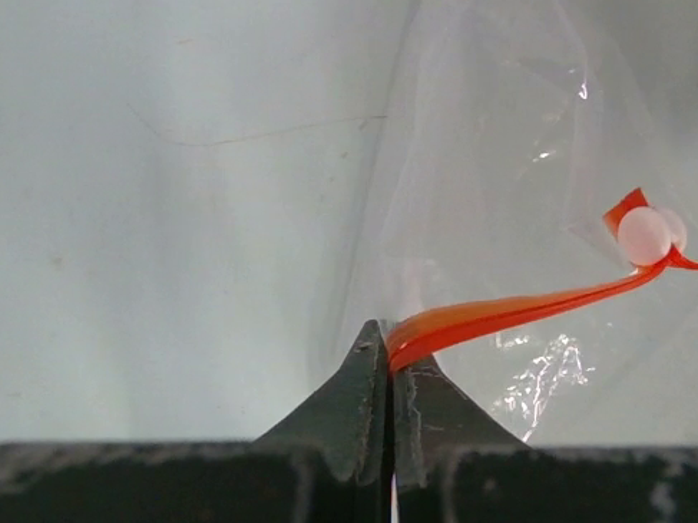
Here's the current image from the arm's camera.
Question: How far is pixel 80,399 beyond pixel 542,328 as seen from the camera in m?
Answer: 0.074

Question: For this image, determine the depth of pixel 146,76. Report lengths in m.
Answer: 0.363

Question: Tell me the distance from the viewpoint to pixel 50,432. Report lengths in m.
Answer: 0.408

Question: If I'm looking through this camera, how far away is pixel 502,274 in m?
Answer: 0.327

